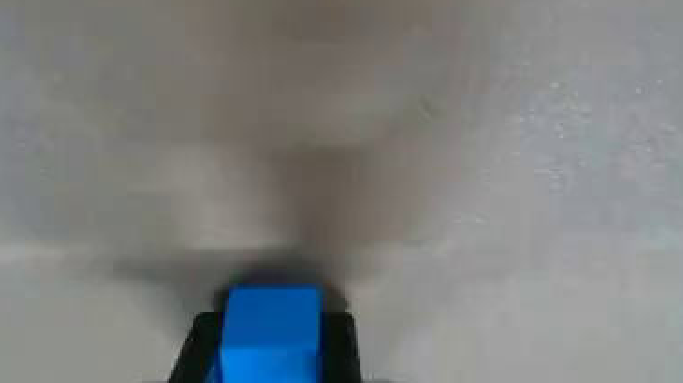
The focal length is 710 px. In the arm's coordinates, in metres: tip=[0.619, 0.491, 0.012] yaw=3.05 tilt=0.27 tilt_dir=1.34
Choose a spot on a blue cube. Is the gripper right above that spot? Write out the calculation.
Blue cube: at (273, 360)
Where the gripper would land: (279, 343)
Offset right in the image ≈ 0.001 m
Offset up in the image ≈ 0.014 m, after correcting for the viewing angle (in raw pixels, the point is below the landing spot)
Image right, in the arm's axes = (cos(yaw), sin(yaw)) = (cos(3.05), sin(3.05)) = (-0.996, 0.091)
Image up, in the arm's axes = (-sin(yaw), cos(yaw)) = (-0.091, -0.996)
Move = offset right × image right + offset up × image up = 0.001 × (-0.996, 0.091) + 0.014 × (-0.091, -0.996) = (-0.002, -0.014) m
New position = tip + move = (0.619, 0.491) + (-0.002, -0.014) = (0.617, 0.477) m
Length of the move = √((-0.002)² + (-0.014)²) = 0.014 m
Lined up (within 0.02 m)? 0.014 < 0.02, so yes
